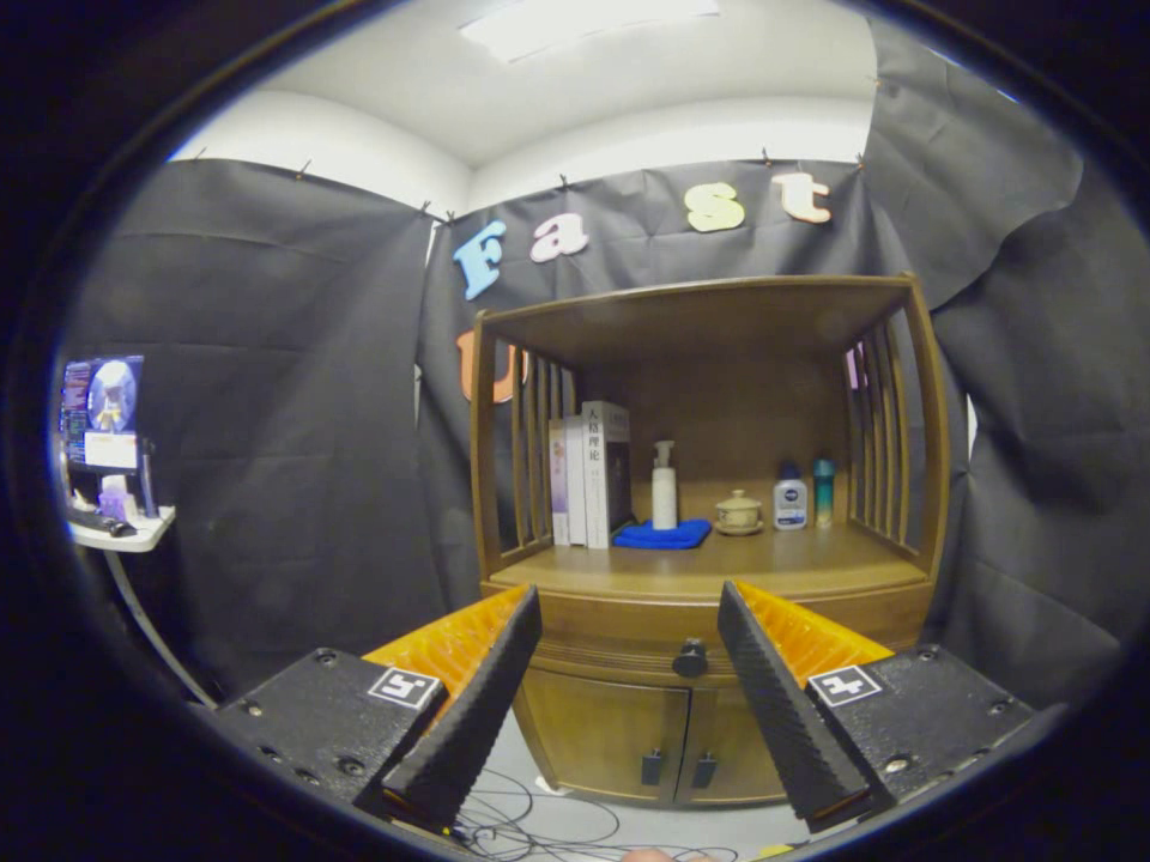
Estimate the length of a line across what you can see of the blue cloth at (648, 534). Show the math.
True size ≈ 14.4 cm
Endpoints: (617, 534), (706, 534)
Apparent size = 706 - 617 = 89 px
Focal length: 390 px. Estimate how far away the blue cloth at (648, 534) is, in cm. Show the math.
Distance from the camera = focal length · true size / apparent size = 390 · 14.4 / 89 = 63.1 cm
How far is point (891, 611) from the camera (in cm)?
30.4
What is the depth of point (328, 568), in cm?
79.6
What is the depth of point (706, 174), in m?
1.138
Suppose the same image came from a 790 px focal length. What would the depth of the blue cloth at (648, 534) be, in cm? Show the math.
Distance from the camera = focal length · true size / apparent size = 790 · 14.4 / 89 = 127.8 cm
